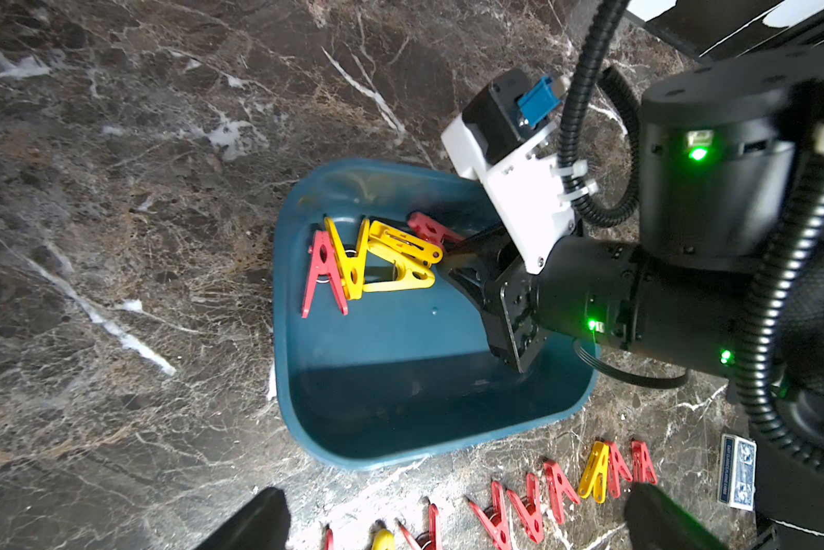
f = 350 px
Operator: Side offset from my fingertips to the red clothespin located at (322, 251)?
[A] right by 9.0 centimetres [B] left by 9.0 centimetres
Robot: [B] left by 9.0 centimetres
Operator: Ignoring left-right and up-down, how far ahead of the fingers along the gripper's pointing direction is the red clothespin located at (322, 251)?
[A] 16.7 centimetres [B] 23.6 centimetres
Robot: [A] 16.7 centimetres
Operator: How far would my fingertips travel in a straight line to get to the yellow clothespin located at (594, 476)?
[A] 32.7 centimetres [B] 19.8 centimetres [C] 12.0 centimetres [D] 7.3 centimetres
Robot: [A] 32.7 centimetres
Operator: What up/down adjustment of the end effector, in its own frame, centers it on the red clothespin located at (322, 251)?
Robot: Up by 0.8 centimetres.
